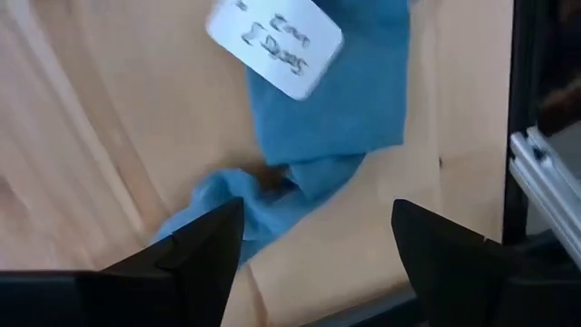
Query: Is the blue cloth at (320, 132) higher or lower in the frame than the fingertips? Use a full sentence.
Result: The blue cloth at (320, 132) is higher in the frame.
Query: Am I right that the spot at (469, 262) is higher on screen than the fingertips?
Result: No.
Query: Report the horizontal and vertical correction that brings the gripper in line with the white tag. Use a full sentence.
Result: Move 0.6 inches to the left and 2.6 inches up to align with the white tag.
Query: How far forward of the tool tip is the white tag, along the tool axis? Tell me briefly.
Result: 1.7 inches from the fingertips.
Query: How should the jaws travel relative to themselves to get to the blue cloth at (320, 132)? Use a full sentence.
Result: It needs 0.1 inches to the right, 0.8 inches up and 1.9 inches forward.
